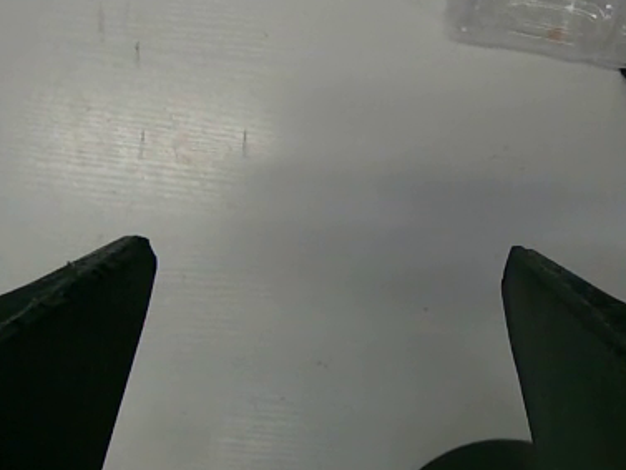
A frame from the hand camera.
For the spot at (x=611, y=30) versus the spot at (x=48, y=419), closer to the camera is the spot at (x=48, y=419).
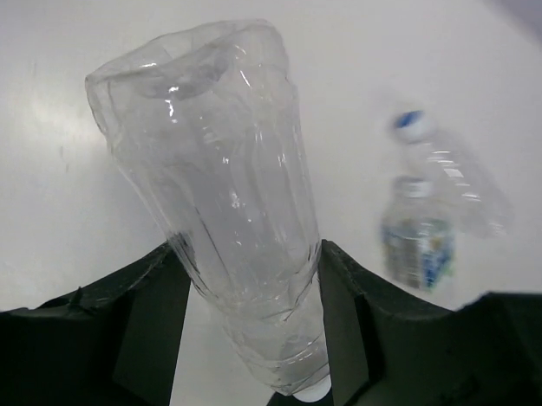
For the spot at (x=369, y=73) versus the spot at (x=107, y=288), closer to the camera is the spot at (x=107, y=288).
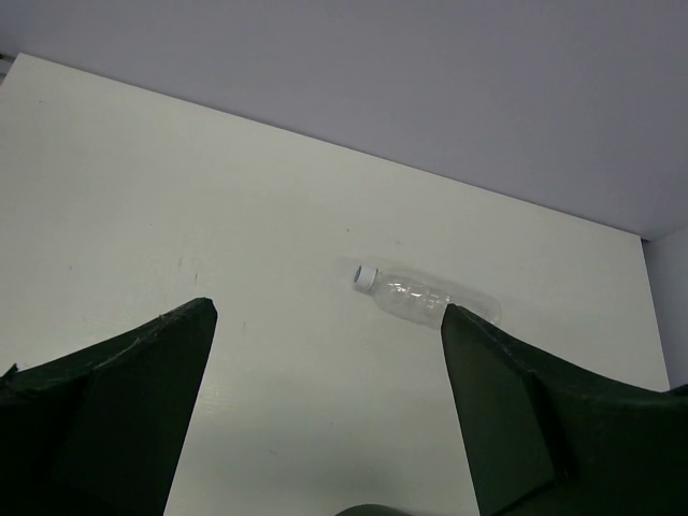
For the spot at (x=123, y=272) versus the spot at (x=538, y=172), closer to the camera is the spot at (x=123, y=272).
